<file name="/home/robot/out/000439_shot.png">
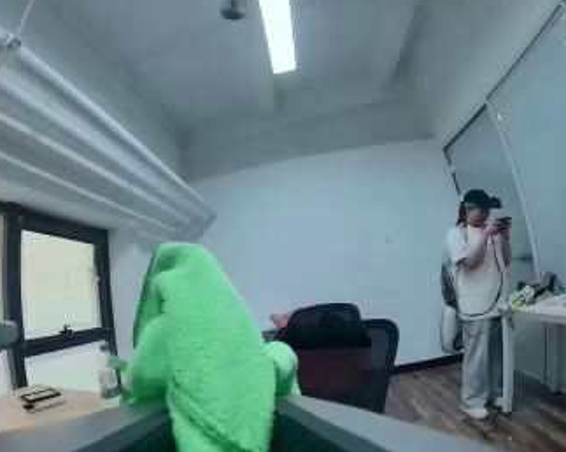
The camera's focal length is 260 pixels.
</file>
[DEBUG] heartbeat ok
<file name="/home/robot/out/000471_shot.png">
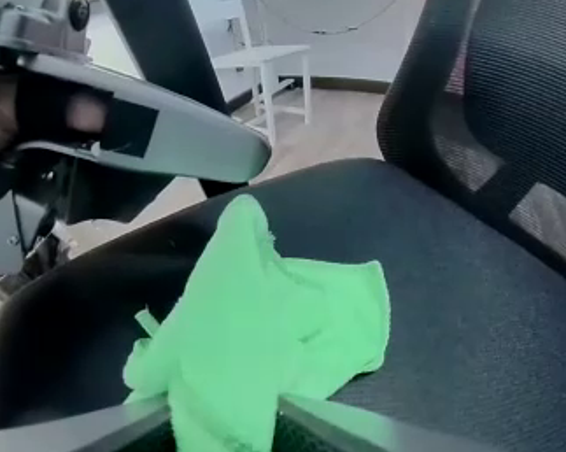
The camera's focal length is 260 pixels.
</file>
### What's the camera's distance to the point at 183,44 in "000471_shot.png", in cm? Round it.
Approx. 19 cm

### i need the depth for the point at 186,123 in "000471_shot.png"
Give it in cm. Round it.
Approx. 10 cm

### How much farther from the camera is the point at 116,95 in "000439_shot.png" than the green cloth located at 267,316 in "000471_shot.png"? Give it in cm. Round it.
192 cm

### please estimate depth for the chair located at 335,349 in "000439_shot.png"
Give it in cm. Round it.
Approx. 101 cm

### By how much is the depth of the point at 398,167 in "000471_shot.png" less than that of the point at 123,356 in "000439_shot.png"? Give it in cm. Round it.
144 cm

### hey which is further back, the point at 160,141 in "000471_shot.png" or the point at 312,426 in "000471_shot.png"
The point at 160,141 in "000471_shot.png"

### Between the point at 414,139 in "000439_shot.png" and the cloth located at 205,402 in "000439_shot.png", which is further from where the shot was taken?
The point at 414,139 in "000439_shot.png"

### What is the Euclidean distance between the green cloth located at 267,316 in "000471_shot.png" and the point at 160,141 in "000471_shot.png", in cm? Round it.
Approx. 8 cm

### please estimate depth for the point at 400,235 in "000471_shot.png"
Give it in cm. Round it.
Approx. 23 cm

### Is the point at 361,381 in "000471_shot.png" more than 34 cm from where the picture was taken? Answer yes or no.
No

